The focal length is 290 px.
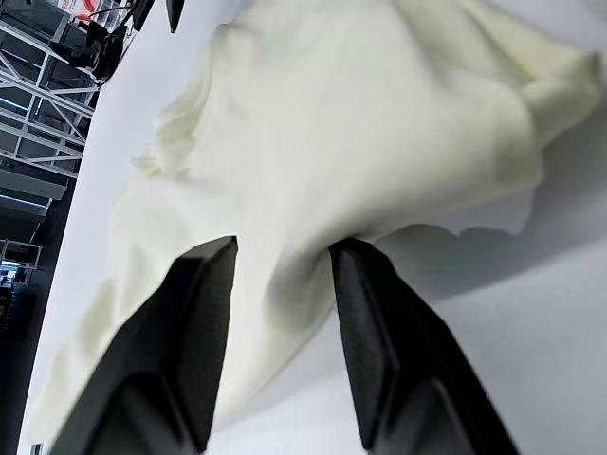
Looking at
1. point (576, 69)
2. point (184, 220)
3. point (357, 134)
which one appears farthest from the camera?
point (184, 220)

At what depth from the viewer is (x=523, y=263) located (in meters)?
0.09

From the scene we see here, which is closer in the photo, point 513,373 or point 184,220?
point 513,373

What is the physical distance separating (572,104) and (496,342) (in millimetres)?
68

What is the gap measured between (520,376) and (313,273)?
66 millimetres

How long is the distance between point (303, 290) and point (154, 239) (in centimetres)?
19.0

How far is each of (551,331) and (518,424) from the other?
2.8cm

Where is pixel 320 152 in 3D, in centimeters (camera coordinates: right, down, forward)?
(0.8, -3.8, 12.4)

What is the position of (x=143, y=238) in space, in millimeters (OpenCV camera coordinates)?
(-138, -1, 251)

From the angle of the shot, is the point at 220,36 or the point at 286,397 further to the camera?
the point at 220,36

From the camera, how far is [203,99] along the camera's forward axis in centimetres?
27.0

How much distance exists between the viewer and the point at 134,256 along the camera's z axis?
251 millimetres

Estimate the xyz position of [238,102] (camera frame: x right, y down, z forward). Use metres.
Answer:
(-0.047, -0.102, 0.214)

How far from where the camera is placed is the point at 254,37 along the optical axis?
22.3 cm

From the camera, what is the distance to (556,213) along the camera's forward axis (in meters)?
0.08

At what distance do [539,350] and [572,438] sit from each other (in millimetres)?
22

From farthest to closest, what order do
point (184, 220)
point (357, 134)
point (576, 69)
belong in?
point (184, 220)
point (357, 134)
point (576, 69)

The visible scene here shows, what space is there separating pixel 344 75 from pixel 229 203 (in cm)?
9.6

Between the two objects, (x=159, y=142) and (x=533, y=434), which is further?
(x=159, y=142)

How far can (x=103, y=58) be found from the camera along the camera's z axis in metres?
0.67

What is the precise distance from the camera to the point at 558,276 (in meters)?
0.08

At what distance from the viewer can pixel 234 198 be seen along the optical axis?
0.17m

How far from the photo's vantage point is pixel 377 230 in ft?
0.27
